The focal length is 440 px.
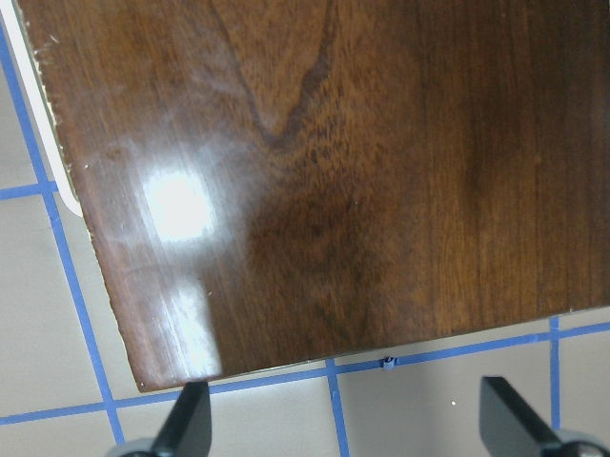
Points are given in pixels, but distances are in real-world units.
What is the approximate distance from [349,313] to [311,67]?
123 mm

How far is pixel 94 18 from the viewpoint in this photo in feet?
0.628

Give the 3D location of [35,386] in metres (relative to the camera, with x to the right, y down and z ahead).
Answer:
(-0.289, 0.166, 0.467)

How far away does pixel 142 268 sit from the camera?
219 mm

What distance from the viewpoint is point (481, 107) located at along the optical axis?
0.207 m

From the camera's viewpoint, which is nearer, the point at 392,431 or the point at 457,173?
the point at 457,173

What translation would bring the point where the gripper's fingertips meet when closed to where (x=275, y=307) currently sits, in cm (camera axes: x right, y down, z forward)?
(-2.9, -1.8, 6.8)

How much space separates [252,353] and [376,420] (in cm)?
31.0

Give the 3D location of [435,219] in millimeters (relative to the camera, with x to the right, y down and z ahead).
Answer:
(63, -5, 220)

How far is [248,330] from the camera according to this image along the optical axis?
0.231 metres

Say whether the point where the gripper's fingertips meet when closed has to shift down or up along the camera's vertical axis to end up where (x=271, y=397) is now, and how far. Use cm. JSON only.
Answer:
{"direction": "down", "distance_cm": 12.3}

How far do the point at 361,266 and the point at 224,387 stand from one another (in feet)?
1.026

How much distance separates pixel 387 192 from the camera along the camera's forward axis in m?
0.216

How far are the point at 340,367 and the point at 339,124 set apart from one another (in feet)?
1.079

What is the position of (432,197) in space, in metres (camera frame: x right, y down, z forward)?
(0.061, -0.016, 0.217)

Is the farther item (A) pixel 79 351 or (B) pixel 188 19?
(A) pixel 79 351

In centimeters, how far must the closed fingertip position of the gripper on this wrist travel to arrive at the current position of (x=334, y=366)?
32.2

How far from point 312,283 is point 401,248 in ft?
0.159

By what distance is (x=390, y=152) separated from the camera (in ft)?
0.692

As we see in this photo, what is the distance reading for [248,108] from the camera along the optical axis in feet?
0.667

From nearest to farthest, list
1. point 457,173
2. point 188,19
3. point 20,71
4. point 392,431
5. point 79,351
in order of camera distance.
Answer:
point 188,19
point 457,173
point 20,71
point 79,351
point 392,431

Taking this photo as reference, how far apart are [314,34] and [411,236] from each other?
10.6cm

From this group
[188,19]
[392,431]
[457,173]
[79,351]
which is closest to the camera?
[188,19]

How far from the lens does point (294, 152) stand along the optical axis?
20.9 cm

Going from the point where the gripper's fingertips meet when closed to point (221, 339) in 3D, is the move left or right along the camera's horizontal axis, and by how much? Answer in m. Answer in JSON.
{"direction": "left", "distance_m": 0.057}

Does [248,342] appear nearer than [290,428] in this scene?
Yes

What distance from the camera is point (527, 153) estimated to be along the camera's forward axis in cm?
21.4
